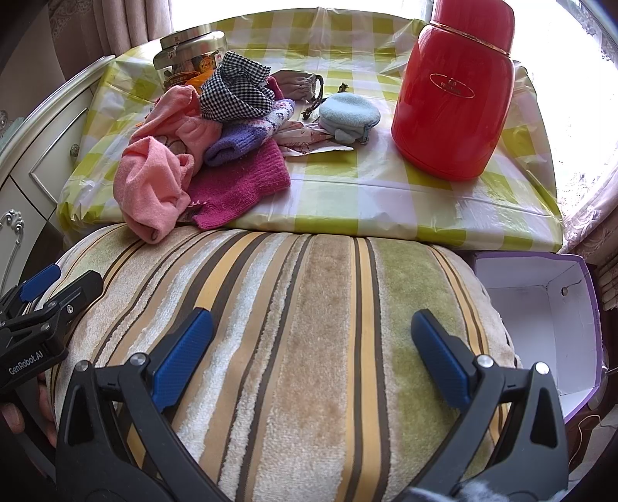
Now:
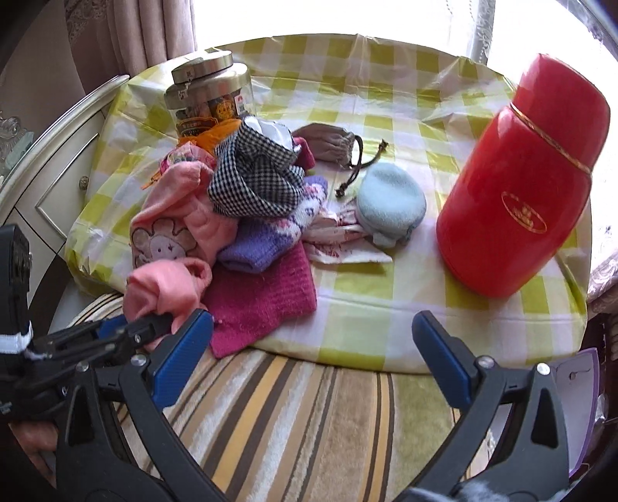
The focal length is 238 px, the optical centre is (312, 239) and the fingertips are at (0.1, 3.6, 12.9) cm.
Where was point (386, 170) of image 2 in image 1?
[344, 96]
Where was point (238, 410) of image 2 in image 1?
[215, 258]
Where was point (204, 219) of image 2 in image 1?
[194, 125]
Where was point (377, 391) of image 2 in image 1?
[354, 242]
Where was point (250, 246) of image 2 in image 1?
[232, 136]
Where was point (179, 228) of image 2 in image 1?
[171, 140]
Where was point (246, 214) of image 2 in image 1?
[228, 114]
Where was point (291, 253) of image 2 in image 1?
[266, 146]
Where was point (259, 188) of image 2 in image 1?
[239, 95]
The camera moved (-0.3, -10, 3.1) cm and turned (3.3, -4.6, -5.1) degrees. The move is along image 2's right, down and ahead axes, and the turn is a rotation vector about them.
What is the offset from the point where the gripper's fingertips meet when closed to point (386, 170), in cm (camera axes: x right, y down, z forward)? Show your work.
Same point in image 1: (344, 96)
Lens distortion: too large to triangulate
Depth by eye ≈ 27.2 cm
Right of the camera ≈ 9.0 cm
Down from the camera ≈ -8.4 cm
Offset = (right, down, depth) − fingertips = (9.0, -8.4, 27.2) − (0.1, 3.6, 12.9) = (8.9, -12.0, 14.3) cm
Between the fingers? no
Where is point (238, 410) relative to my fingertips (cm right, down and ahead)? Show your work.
Same point in image 1: (215, 258)
Lens distortion: too large to triangulate
Depth by eye ≈ 12.3 cm
Right of the camera ≈ -5.0 cm
Down from the camera ≈ 11.4 cm
Offset = (right, down, depth) − fingertips = (-5.0, 11.4, 12.3) − (0.1, 3.6, 12.9) = (-5.1, 7.8, -0.6) cm
Between the fingers? no
